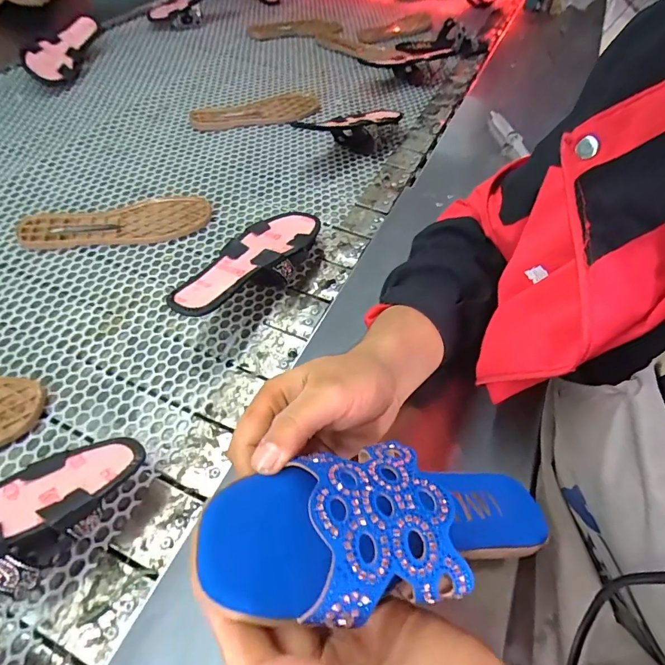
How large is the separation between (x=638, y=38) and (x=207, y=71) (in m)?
0.78

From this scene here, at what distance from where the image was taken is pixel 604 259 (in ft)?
0.73

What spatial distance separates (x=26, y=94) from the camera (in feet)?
2.62

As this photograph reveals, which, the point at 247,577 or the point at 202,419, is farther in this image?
the point at 202,419

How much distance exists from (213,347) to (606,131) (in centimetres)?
39.7

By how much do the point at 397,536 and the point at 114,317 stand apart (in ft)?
1.39

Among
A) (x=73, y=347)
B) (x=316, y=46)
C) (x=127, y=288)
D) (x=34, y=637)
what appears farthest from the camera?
(x=316, y=46)

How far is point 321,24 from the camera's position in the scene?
1.02 meters

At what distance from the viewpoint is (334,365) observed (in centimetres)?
27.6

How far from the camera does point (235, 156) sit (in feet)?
2.17

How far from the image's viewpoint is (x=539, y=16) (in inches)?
41.12

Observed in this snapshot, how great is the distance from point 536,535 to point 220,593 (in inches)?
8.40

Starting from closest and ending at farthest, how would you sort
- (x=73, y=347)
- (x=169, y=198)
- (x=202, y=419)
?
(x=202, y=419) → (x=73, y=347) → (x=169, y=198)

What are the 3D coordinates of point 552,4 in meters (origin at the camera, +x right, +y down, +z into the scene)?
(0.566, -0.842, 1.051)

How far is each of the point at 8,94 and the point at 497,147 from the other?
0.94m

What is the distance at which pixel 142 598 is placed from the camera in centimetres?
32.0

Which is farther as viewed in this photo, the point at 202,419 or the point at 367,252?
the point at 367,252

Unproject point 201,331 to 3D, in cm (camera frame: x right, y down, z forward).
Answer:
(-15.4, -0.2, 48.0)

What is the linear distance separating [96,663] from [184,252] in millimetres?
433

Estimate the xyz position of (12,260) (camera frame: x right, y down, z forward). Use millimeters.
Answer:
(-417, -94, 533)

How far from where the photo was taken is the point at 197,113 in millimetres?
742

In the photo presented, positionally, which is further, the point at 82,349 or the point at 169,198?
the point at 169,198

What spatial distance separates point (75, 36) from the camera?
0.94 metres
